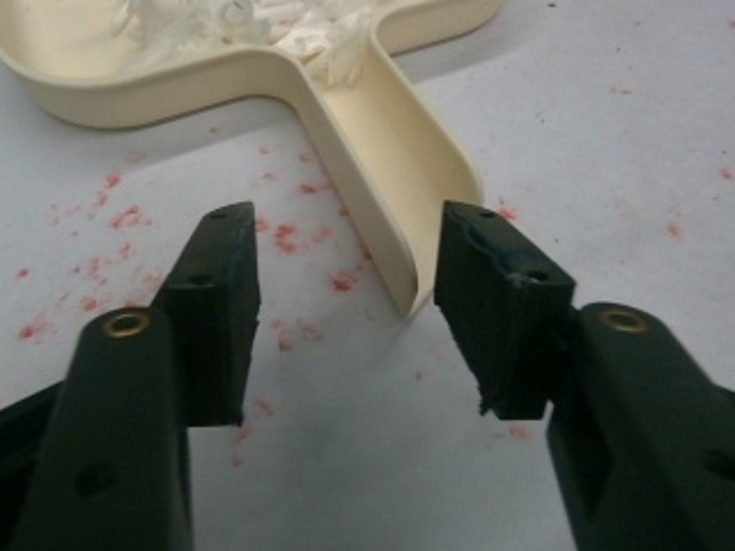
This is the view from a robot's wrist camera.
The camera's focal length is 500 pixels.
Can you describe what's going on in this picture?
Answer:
Two dark gripper fingers reach in from the bottom over a pale surface dotted with reddish marks. Beyond them is a cream-coloured tray with a narrow, open-ended channel pointing toward the gripper. Some clear and whitish pieces are sitting in the tray.
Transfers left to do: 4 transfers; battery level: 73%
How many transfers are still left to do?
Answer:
There are 4 transfers left to do.
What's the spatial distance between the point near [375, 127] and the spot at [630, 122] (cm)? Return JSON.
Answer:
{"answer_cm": 8.0}
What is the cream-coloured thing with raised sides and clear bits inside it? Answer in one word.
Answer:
Tray
